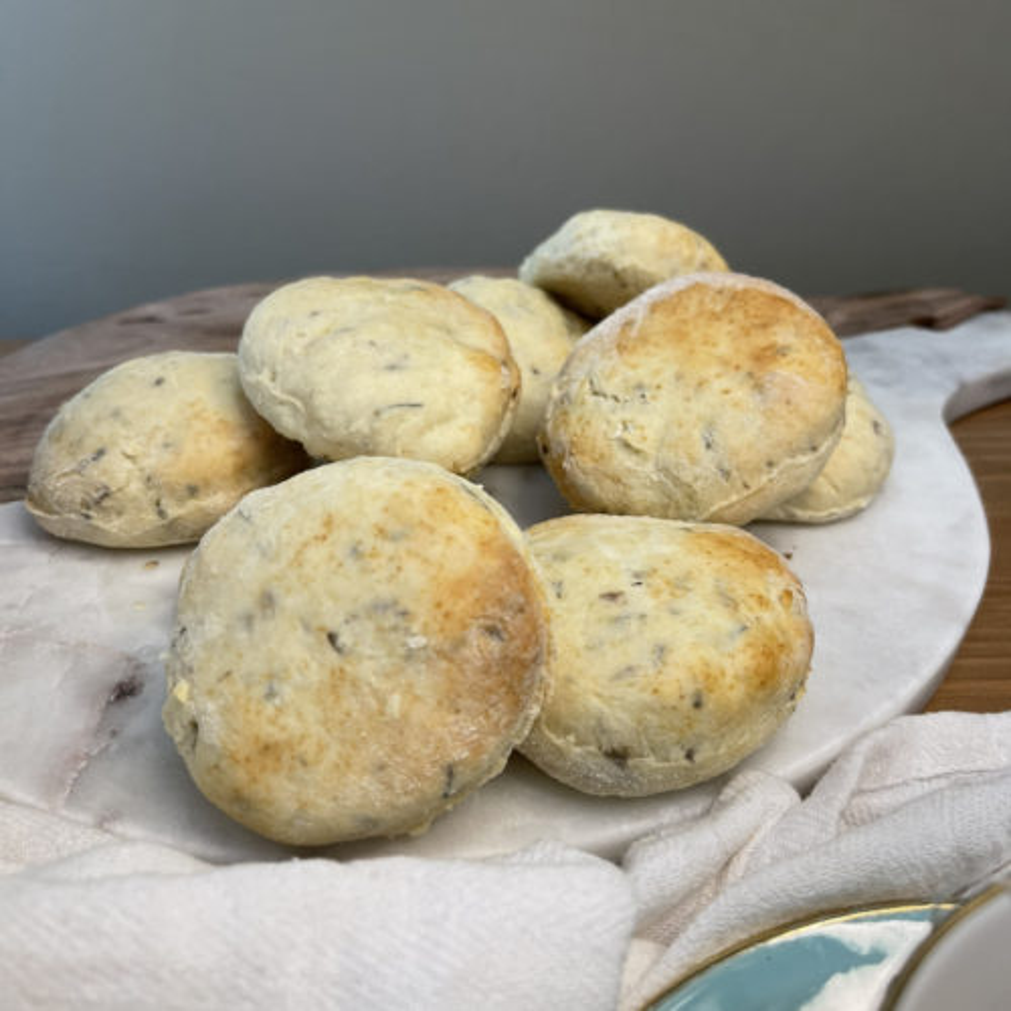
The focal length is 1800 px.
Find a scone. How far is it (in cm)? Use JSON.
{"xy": [354, 652], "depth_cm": 30.6}
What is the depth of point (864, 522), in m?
0.426
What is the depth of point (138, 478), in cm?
39.8
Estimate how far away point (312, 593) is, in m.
0.312
